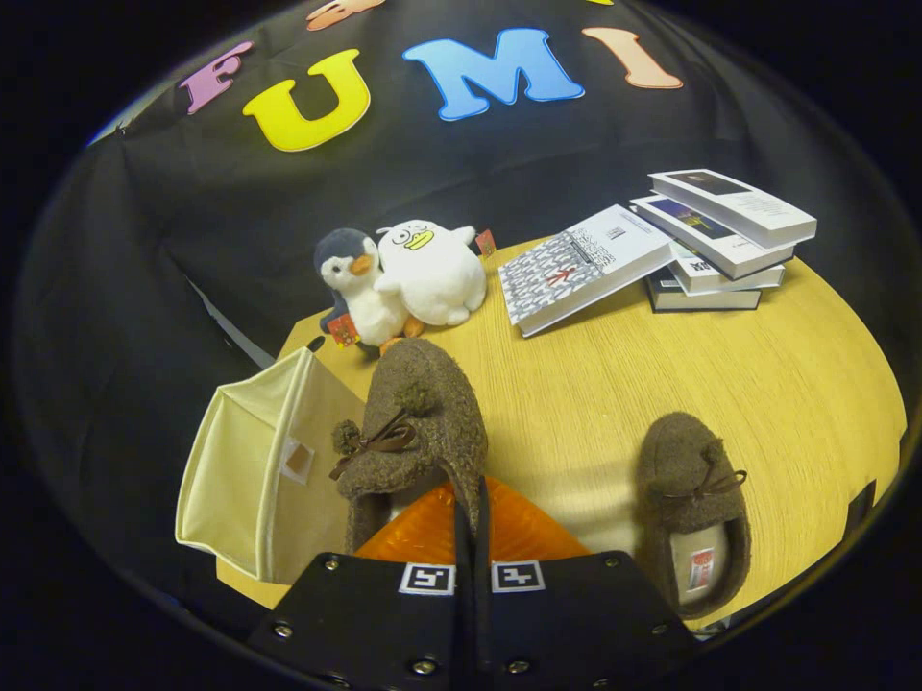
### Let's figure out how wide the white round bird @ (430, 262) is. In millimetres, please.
154mm

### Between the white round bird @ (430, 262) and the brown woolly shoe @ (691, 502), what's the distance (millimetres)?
446mm

